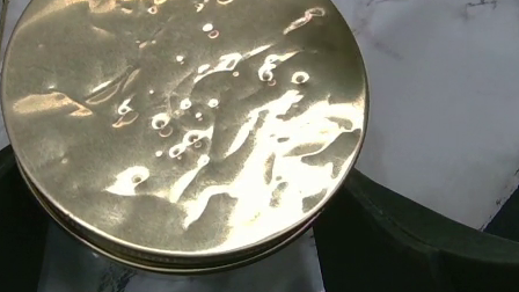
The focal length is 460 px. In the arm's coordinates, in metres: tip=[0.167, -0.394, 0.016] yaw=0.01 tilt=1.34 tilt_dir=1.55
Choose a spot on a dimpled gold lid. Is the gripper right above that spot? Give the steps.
Dimpled gold lid: pixel (185, 81)
Spot straight below the gripper: (191, 158)
Gap right in the picture ≈ -0.006 m
Gap up in the picture ≈ -0.002 m
Picture right, in the arm's axes = (cos(yaw), sin(yaw)) = (cos(0.01), sin(0.01)) = (1.000, 0.010)
Picture up, in the arm's axes = (-sin(yaw), cos(yaw)) = (-0.010, 1.000)
Move = gap right × picture right + gap up × picture up = -0.006 × (1.000, 0.010) + (-0.002) × (-0.010, 1.000) = (-0.006, -0.002) m
New position = tip + move = (0.167, -0.394) + (-0.006, -0.002) = (0.161, -0.396) m
Distance to move = √((-0.006)² + (-0.002)²) = 0.006 m
Lined up (within 0.02 m)? 0.006 < 0.02, so yes
